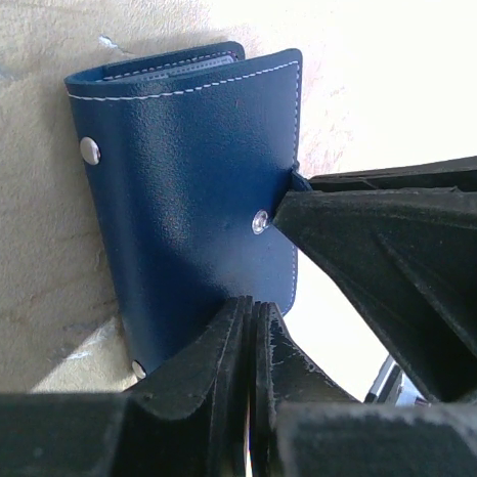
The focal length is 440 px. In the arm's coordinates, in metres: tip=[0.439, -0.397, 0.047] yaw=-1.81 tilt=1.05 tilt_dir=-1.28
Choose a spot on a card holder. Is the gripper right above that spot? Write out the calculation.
Card holder: at (183, 180)
Spot straight below the gripper: (253, 306)
Offset right in the image ≈ -0.022 m
Offset up in the image ≈ 0.047 m
Image right, in the arm's axes = (cos(yaw), sin(yaw)) = (cos(-1.81), sin(-1.81)) = (-0.237, -0.972)
Image up, in the arm's axes = (-sin(yaw), cos(yaw)) = (0.972, -0.237)
Move = offset right × image right + offset up × image up = -0.022 × (-0.237, -0.972) + 0.047 × (0.972, -0.237) = (0.051, 0.010) m
Goal = tip + move = (0.439, -0.397) + (0.051, 0.010) = (0.490, -0.387) m
Length of the move = √(0.051² + 0.010²) = 0.052 m
Lined up (within 0.02 m)? 0.052 ≥ 0.02, so no
